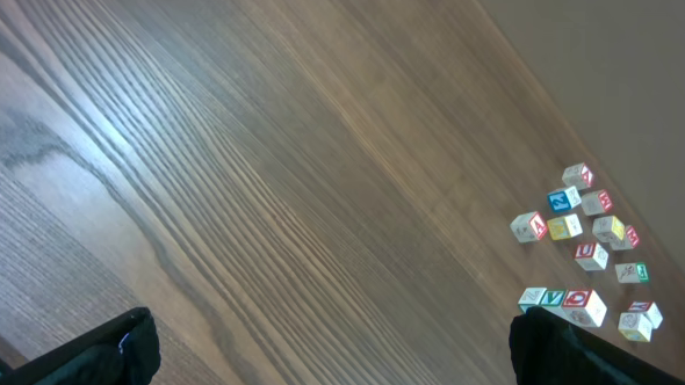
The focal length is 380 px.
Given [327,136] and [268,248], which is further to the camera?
[327,136]

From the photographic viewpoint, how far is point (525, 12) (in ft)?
1.953

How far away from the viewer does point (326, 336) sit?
14.28 inches

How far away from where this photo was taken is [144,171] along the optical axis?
1.068 feet

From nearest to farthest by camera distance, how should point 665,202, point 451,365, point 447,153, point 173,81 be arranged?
point 173,81 → point 451,365 → point 447,153 → point 665,202

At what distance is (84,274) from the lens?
0.288m

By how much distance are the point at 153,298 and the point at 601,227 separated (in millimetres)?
642

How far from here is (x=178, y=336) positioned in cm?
30.6

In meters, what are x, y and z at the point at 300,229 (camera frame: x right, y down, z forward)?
(-0.042, 0.037, 0.378)

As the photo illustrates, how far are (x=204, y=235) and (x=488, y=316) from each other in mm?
347

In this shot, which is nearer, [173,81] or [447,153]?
[173,81]

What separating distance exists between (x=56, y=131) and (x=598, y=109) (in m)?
0.738

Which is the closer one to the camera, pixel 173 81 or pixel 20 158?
pixel 20 158

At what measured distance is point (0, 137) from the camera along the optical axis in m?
0.285

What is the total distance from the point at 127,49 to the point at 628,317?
75.4 cm

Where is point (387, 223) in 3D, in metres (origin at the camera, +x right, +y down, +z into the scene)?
(0.051, 0.035, 0.428)

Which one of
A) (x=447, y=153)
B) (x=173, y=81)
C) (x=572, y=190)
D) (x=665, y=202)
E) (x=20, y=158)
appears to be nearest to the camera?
(x=20, y=158)

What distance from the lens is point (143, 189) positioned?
0.321m

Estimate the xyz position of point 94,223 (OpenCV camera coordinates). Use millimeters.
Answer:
(-199, 25, 299)

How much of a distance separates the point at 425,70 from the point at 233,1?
26.0cm

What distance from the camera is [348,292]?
38.5cm

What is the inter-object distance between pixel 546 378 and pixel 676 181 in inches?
29.20

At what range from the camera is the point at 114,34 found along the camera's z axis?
0.342 metres
